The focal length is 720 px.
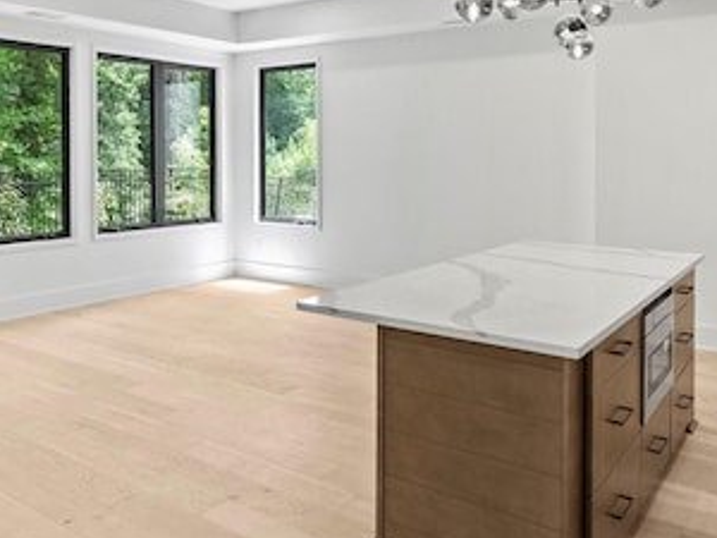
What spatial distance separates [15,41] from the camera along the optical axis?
564 cm

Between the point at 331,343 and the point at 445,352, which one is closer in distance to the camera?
the point at 445,352

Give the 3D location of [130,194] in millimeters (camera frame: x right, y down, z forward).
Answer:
(-2326, -761, 7016)

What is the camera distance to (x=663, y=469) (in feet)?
11.2

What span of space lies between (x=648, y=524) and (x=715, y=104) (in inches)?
134

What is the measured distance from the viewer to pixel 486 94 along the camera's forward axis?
6.41m

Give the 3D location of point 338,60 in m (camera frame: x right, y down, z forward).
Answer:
(-0.22, -2.15, 7.17)

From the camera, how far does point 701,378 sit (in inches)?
195

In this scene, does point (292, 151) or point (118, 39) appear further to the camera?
point (292, 151)

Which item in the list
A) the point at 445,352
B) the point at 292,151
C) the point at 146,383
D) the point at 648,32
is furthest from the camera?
the point at 292,151

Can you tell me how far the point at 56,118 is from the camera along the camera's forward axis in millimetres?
6143

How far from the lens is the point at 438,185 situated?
22.4 feet

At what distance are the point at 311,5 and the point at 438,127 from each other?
1717mm

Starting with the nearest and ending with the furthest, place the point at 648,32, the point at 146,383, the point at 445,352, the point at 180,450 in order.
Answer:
1. the point at 445,352
2. the point at 180,450
3. the point at 146,383
4. the point at 648,32

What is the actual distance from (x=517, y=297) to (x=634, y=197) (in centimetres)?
355

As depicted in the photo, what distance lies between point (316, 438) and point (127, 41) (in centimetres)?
467

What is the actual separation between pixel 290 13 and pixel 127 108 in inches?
75.0

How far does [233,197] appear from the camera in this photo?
26.9 ft

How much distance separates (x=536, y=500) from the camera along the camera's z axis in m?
2.21

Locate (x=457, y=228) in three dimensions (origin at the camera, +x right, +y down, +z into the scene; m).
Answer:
(0.87, -0.41, 6.78)

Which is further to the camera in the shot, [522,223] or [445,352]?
[522,223]

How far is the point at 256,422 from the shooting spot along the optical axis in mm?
3904

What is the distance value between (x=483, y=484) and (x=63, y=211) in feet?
17.1
